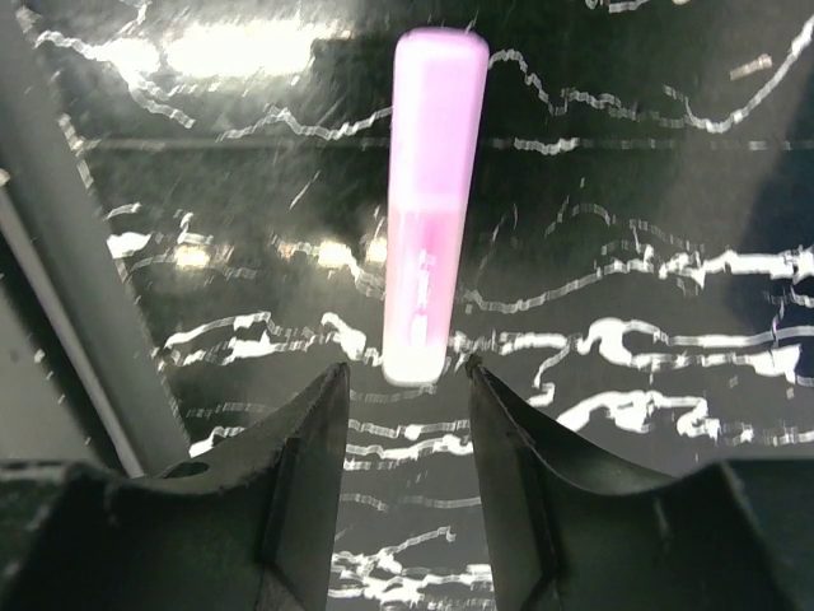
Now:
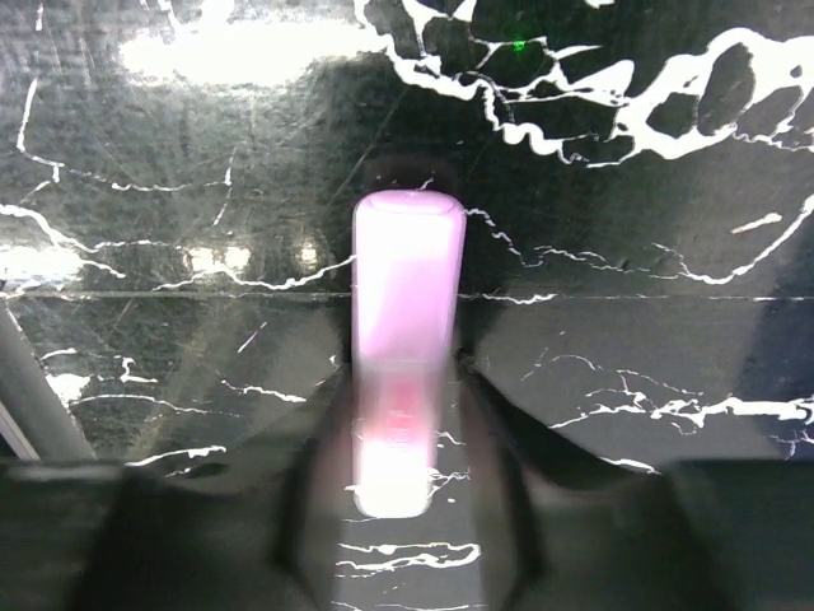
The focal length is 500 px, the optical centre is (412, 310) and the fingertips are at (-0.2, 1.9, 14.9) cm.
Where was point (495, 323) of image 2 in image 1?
[524, 174]
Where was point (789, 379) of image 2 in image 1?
[778, 232]
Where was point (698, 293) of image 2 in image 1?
[701, 139]
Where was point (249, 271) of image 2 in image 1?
[308, 116]
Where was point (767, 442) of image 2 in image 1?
[760, 305]
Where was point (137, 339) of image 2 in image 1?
[198, 192]
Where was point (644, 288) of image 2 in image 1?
[654, 132]
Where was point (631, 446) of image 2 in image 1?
[641, 309]
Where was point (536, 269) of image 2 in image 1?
[561, 116]
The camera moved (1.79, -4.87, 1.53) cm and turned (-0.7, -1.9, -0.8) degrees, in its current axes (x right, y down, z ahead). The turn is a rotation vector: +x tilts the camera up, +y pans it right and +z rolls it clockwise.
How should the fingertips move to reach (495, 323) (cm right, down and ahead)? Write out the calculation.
Match in image 1: (524, 174)
Lens distortion: small
Corrected for the turn = (524, 174) rotated by (0.7, 1.9, 0.8) degrees = (544, 168)
Shift in y = 168 - 323 = -155 px
Pixels from centre = 168 - 310 = -142 px
Depth = (focal length · move down - pixels from centre · move ahead) / shift = (500 · (-4.87) - (-142) · 1.53) / (-155) = (-2435 - (-217.26)) / (-155) = -2217.74 / (-155) = 14.3 cm
Right of the camera = (x - centre x) · depth / focal length = (495 - 412) · 14.3 / 500 = 2.4 cm
Down from the camera = (y - centre y) · depth / focal length = (323 - 310) · 14.3 / 500 = 0.4 cm
Offset = (right, down, depth) - fingertips = (2.4, 0.4, 14.3) - (-0.2, 1.9, 14.9) = (2.6, -1.5, -0.6) cm
If I closed now, would that point be between the fingertips? maybe
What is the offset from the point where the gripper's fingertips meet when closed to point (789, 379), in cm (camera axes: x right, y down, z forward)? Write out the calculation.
Match in image 1: (778, 232)
Lens distortion: small
Corrected for the turn = (778, 232) rotated by (0.7, 1.9, 0.8) degrees = (806, 229)
Shift in y = 229 - 379 = -150 px
Pixels from centre = 229 - 310 = -81 px
Depth = (focal length · move down - pixels from centre · move ahead) / shift = (500 · (-4.87) - (-81) · 1.53) / (-150) = (-2435 - (-123.93)) / (-150) = -2311.07 / (-150) = 15.4 cm
Right of the camera ≈ 11.8 cm
Down from the camera ≈ 2.2 cm
Offset = (right, down, depth) - fingertips = (11.8, 2.2, 15.4) - (-0.2, 1.9, 14.9) = (12.0, 0.3, 0.5) cm
If I closed now, would that point be between the fingertips? no
